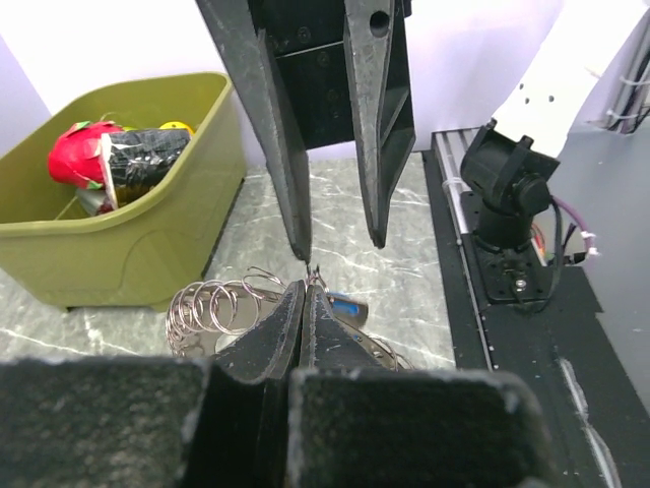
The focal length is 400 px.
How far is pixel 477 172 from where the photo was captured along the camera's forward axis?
422 millimetres

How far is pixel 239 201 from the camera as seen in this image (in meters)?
0.66

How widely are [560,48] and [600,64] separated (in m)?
0.04

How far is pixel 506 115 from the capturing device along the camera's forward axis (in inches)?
15.59

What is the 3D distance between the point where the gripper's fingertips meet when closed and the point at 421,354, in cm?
30.0

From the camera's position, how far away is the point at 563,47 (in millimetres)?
354

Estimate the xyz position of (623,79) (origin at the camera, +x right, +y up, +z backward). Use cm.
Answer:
(46.6, 25.9, -61.2)

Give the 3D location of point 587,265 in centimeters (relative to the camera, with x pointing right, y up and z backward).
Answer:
(30.8, -2.2, -45.9)

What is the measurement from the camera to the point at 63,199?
0.59 metres

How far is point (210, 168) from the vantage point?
0.53 metres

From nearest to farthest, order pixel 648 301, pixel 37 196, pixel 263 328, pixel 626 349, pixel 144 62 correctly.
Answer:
pixel 263 328, pixel 626 349, pixel 648 301, pixel 37 196, pixel 144 62

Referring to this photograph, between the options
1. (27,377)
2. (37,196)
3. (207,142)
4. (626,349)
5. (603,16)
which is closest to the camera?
(27,377)

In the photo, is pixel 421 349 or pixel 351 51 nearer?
pixel 351 51

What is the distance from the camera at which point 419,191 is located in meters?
0.61

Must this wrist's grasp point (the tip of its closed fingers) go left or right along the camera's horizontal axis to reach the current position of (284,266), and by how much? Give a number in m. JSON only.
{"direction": "left", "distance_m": 0.046}

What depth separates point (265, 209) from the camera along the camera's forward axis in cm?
63.1

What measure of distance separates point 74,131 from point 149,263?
0.24 m

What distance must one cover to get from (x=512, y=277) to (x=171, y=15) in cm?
62.6

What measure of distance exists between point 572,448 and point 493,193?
0.788ft

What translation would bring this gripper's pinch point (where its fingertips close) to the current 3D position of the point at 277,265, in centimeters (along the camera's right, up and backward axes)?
(-5.6, -0.8, -38.8)

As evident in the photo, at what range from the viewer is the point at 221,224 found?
0.58 metres

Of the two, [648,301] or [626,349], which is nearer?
[626,349]

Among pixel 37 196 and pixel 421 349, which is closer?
pixel 421 349

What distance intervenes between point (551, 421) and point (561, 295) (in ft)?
0.48

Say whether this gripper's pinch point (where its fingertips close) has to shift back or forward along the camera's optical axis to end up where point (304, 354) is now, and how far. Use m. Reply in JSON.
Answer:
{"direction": "back", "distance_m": 0.065}

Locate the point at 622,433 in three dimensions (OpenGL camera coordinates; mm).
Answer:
(250, -156, -329)

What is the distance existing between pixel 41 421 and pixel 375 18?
15.1 centimetres
